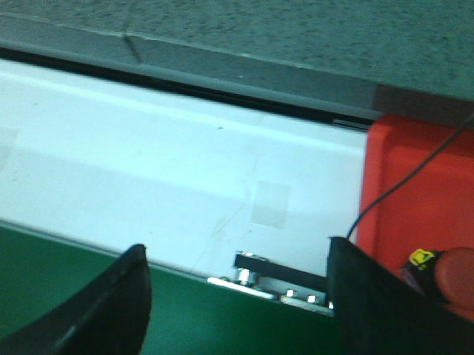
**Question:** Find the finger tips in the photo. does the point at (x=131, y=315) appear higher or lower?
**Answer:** lower

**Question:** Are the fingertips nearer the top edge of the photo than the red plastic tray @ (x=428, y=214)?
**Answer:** no

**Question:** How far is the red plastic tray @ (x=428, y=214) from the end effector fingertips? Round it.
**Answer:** 25 cm

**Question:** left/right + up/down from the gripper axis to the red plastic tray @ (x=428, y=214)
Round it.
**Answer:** 16 cm to the right; 7 cm down

